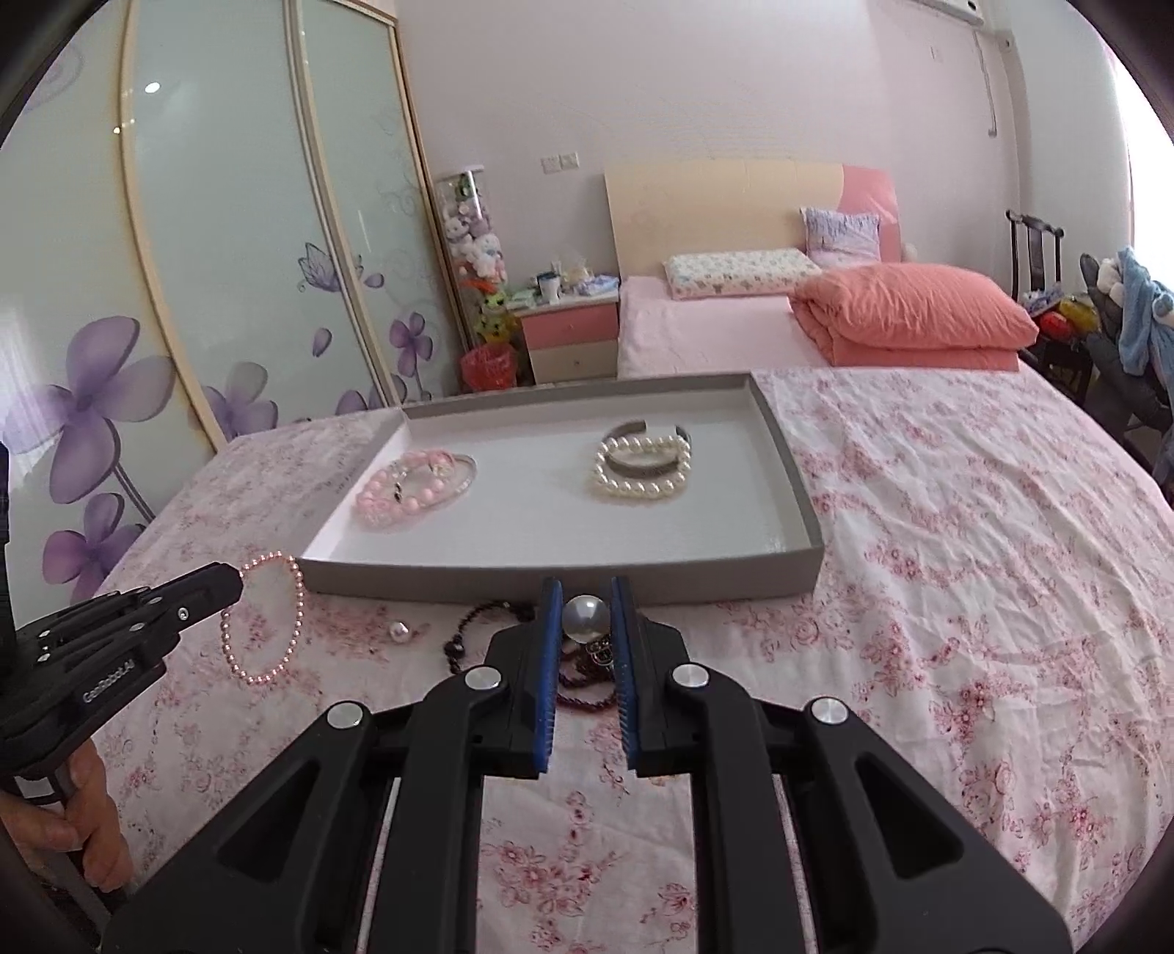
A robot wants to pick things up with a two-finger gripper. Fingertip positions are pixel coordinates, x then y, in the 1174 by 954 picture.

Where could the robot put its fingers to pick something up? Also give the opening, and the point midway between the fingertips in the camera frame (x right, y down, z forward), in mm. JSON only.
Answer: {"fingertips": [[582, 476], [704, 462]], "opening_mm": 87, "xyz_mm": [40, -5, 316]}

